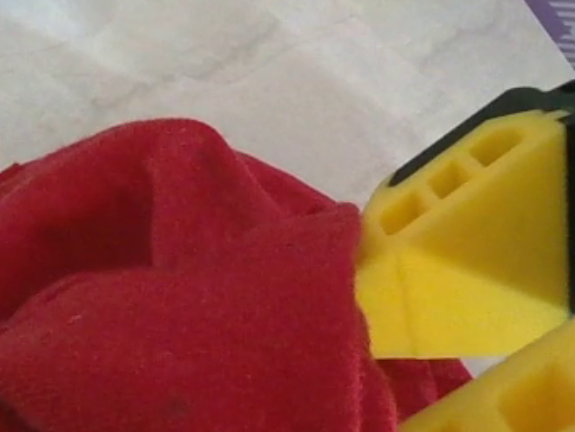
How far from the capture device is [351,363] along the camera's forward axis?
0.070 metres

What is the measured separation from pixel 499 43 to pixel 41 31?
1.261ft

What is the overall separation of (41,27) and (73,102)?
46mm

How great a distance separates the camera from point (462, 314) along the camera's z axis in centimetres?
13.9

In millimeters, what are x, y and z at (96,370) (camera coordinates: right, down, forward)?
(-21, 17, 74)

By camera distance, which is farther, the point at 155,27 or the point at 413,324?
the point at 155,27

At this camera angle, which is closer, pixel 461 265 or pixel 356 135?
pixel 461 265

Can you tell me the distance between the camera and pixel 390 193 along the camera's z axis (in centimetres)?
14.4

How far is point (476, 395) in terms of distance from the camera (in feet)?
0.293

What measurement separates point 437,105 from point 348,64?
0.076m

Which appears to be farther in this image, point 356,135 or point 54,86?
point 356,135

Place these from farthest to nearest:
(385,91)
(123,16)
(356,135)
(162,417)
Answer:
(385,91) > (356,135) > (123,16) > (162,417)

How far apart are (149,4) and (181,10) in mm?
20

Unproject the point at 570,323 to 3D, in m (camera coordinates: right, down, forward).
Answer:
(0.039, 0.015, 0.090)

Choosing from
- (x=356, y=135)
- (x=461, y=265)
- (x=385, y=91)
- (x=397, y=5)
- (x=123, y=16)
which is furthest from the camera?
(x=397, y=5)

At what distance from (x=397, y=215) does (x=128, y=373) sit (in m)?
0.081

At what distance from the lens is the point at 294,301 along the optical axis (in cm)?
7.9

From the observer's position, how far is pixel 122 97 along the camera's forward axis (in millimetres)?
346

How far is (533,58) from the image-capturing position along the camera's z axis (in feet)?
1.919

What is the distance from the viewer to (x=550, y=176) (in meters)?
0.129

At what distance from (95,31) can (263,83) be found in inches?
3.91

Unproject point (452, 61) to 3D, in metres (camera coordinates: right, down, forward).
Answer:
(0.128, -0.119, 0.517)

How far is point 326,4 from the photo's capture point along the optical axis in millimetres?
471
